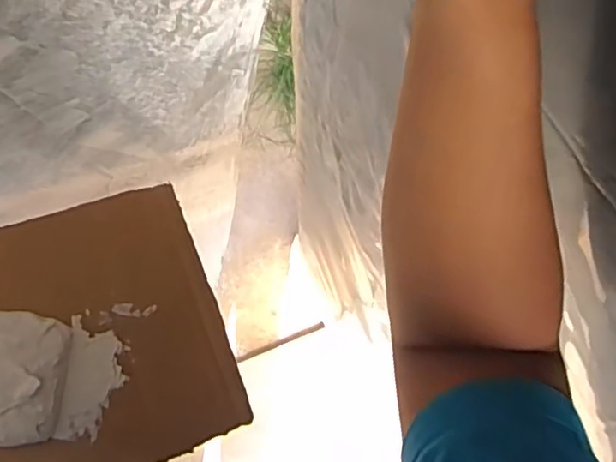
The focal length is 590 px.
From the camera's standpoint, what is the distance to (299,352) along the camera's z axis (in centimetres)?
160.5

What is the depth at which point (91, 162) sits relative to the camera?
43.5 cm

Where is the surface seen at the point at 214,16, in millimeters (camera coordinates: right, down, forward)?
(-58, -132, 358)

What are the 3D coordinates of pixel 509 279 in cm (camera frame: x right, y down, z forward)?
(10.4, 2.5, 32.8)

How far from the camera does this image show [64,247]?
410 mm

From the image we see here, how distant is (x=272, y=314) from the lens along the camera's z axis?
1687mm

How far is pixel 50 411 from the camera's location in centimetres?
36.8

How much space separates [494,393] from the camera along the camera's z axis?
320 millimetres

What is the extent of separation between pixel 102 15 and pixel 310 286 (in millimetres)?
1414

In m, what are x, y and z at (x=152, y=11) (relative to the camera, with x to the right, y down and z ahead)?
(-0.089, -0.127, 0.331)

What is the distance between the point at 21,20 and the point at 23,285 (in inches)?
7.38

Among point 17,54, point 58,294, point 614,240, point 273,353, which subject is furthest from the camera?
point 273,353

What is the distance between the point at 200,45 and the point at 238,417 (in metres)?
0.259

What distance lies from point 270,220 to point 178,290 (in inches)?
54.71

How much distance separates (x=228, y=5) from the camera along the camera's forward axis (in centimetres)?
35.5

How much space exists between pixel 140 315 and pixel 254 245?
4.423 ft

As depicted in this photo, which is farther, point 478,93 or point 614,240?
point 614,240

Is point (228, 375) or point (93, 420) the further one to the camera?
point (228, 375)

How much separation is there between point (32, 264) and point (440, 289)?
27.5 cm

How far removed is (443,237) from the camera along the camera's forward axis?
32.1cm

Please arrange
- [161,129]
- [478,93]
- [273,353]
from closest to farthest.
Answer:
[478,93]
[161,129]
[273,353]

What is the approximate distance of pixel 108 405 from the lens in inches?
15.46
